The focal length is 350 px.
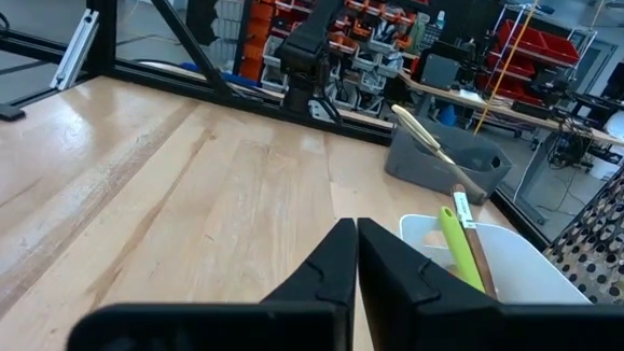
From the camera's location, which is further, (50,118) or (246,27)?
(246,27)

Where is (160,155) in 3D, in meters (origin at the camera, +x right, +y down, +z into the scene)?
(-0.192, -0.025, 0.446)

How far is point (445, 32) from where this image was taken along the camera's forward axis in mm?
3674

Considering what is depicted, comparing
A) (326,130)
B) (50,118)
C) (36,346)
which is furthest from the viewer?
(326,130)

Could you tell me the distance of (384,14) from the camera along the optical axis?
1.991m

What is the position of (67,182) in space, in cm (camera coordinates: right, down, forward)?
(-24.4, 0.7, 35.3)

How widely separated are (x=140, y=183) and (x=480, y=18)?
416.6 centimetres

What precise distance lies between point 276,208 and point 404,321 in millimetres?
354

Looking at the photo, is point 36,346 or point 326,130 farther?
point 326,130

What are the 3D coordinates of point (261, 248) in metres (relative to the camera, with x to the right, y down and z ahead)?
(-0.049, 0.071, 0.344)

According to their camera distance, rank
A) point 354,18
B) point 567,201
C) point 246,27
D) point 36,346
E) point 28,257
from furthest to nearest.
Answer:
point 567,201 → point 246,27 → point 354,18 → point 28,257 → point 36,346

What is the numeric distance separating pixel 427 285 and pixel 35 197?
37.7 cm

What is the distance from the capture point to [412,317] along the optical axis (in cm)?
6.0

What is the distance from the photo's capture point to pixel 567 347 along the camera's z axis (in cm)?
3.5

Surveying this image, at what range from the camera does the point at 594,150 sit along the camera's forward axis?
2.851 metres

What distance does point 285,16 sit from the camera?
2317 mm

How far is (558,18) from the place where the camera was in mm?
3939

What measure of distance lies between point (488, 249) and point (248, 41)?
245.5 cm

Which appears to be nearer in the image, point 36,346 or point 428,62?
point 36,346

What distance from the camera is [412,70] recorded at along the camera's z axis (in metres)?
2.204

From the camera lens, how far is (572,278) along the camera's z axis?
295 mm

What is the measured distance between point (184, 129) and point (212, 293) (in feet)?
1.047

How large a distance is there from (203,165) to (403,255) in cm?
40.9
